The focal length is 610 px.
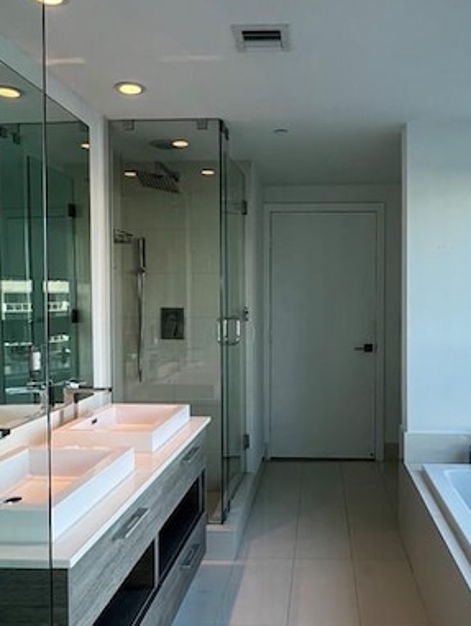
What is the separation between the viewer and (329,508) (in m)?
4.03

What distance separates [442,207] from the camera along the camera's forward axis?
3.25m

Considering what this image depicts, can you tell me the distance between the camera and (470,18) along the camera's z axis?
2.04 metres

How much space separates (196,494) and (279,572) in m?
0.59

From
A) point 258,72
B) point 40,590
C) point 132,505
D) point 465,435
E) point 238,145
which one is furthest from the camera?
point 238,145

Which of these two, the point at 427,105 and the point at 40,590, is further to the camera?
the point at 427,105

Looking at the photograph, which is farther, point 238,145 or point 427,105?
point 238,145

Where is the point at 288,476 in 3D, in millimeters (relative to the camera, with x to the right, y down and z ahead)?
(436, 1284, 4786)

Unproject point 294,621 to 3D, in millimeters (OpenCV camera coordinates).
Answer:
(267, 1334, 2624)

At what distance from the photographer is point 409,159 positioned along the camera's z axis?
325 centimetres

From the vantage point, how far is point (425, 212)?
3.26 m

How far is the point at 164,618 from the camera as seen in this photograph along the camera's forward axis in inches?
93.4

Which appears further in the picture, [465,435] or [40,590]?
[465,435]

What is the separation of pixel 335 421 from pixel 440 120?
2795mm

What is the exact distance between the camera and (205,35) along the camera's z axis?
226 centimetres

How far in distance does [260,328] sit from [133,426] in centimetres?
229

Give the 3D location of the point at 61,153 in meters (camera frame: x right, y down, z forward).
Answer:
(-0.77, -0.73, 2.88)

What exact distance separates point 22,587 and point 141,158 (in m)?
2.52

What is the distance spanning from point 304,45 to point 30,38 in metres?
0.96

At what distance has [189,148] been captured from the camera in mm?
3511

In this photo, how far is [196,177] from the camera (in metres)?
3.64

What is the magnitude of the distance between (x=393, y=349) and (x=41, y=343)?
362 centimetres

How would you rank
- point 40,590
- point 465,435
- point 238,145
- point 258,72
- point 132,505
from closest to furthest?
point 40,590 < point 132,505 < point 258,72 < point 465,435 < point 238,145
